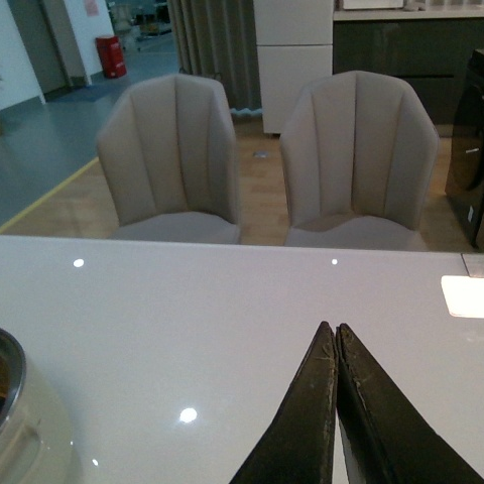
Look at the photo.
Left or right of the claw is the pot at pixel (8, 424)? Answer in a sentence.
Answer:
For alignment with the pot at pixel (8, 424), the direction of travel is left.
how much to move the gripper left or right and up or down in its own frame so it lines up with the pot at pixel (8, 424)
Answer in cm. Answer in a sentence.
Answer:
To center the pot at pixel (8, 424) on the tool axis, the gripper moves 23.9 centimetres to the left and 20.9 centimetres down.
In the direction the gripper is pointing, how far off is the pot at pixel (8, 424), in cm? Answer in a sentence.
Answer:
The along-axis distance from the fingertips to the pot at pixel (8, 424) works out to 12.5 centimetres.
